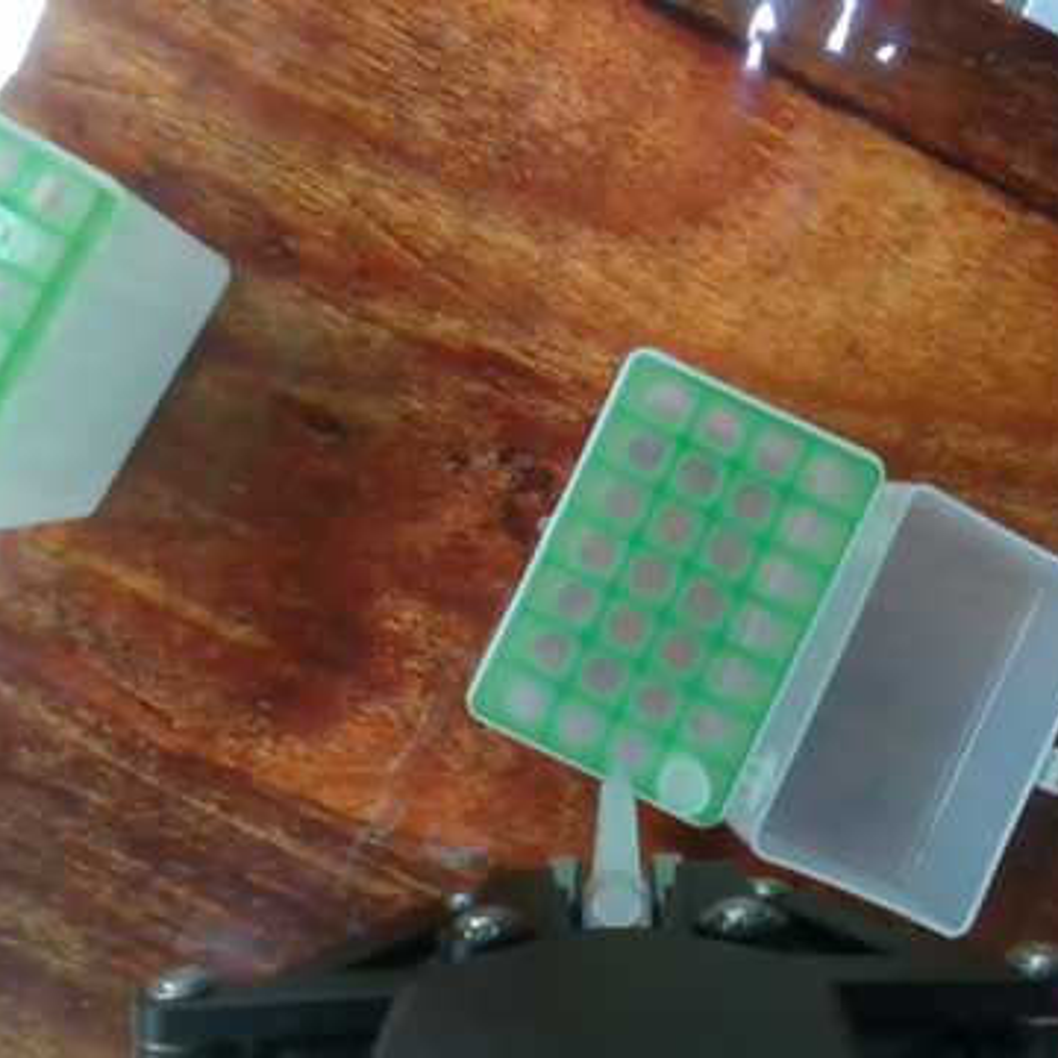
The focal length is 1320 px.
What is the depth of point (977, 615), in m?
0.488
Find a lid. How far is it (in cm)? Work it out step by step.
Location: (900, 762)
Endpoints: (849, 888), (1016, 534)
Span in pixels = √((1016 - 849)² + (888 - 534)²) = 391 px
Physical span ≈ 14.5 cm
Depth = focal length × physical span / span in pixels = 1320 × 14.5 / 391 = 49.0 cm
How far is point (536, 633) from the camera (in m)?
0.397
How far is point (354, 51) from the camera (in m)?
0.526
